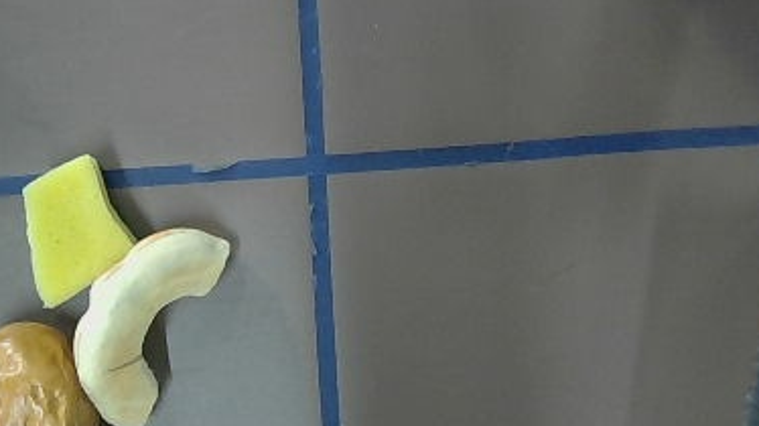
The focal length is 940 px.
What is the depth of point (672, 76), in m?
0.486
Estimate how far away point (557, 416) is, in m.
0.496
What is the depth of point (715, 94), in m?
0.485
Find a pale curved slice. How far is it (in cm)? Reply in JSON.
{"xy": [139, 323], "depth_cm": 47.5}
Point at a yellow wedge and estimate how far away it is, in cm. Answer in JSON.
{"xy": [78, 226], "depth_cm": 48.8}
